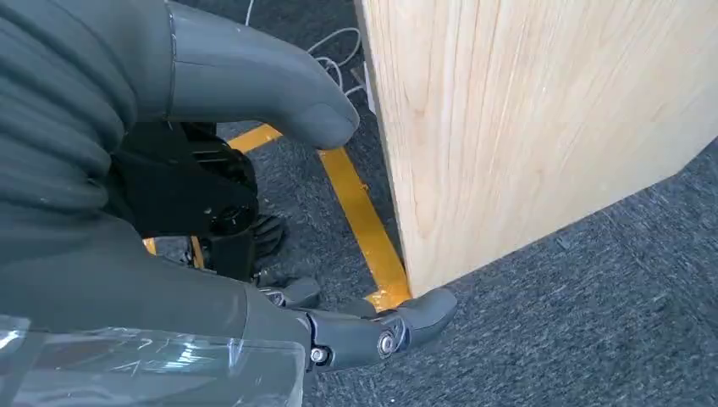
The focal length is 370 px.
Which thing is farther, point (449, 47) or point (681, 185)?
point (681, 185)

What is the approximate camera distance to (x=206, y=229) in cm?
37.3

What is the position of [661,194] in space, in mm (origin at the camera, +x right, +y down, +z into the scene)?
(621, -24, 745)

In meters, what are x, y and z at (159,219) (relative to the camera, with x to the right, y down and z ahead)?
(-0.180, 0.012, 0.329)

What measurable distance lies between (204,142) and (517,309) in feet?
1.981

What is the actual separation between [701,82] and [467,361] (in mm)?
522

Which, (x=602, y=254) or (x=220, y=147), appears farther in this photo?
(x=602, y=254)

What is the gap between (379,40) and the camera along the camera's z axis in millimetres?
210

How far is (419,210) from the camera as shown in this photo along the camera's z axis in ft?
1.357

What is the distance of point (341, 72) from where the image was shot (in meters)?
1.032

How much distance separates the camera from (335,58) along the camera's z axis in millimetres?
1064

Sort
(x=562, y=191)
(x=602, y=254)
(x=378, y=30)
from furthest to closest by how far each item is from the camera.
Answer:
(x=602, y=254) → (x=562, y=191) → (x=378, y=30)

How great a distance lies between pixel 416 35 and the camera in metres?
0.217

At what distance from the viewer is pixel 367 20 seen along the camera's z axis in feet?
0.648

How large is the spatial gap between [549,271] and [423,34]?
2.052ft

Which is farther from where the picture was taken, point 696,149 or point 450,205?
point 696,149

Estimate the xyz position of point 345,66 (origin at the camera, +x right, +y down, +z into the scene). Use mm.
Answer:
(-39, -397, 1040)

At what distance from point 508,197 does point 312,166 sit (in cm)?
53.4

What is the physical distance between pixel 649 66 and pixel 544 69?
6.07 inches

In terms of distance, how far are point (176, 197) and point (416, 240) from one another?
292 millimetres

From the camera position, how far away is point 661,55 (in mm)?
350

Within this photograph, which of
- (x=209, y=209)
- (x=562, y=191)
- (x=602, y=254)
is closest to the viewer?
(x=209, y=209)

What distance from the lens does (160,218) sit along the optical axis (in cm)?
32.9
